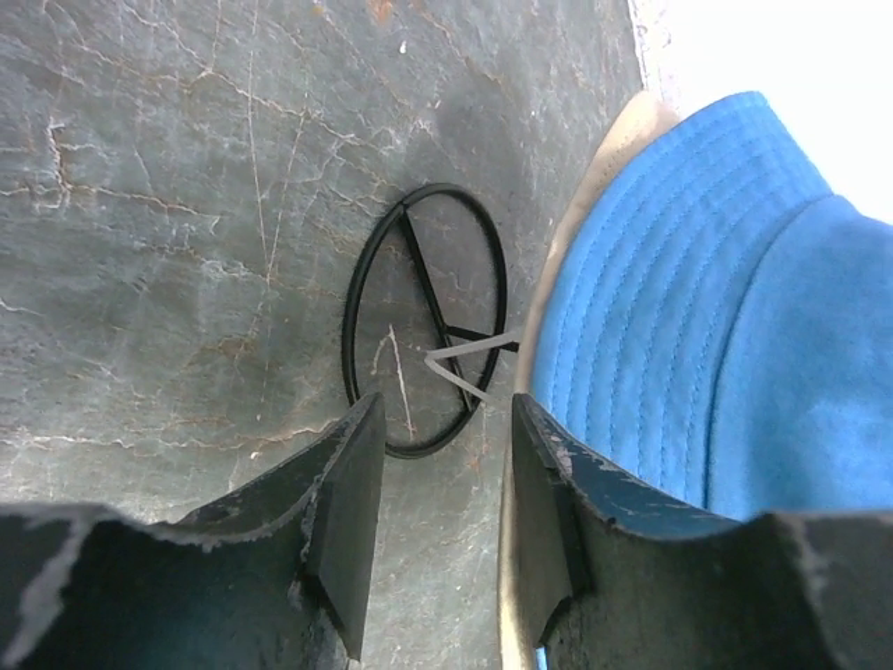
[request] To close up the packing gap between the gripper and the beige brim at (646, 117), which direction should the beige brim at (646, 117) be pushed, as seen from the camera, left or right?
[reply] left
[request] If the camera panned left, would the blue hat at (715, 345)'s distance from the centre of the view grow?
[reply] yes
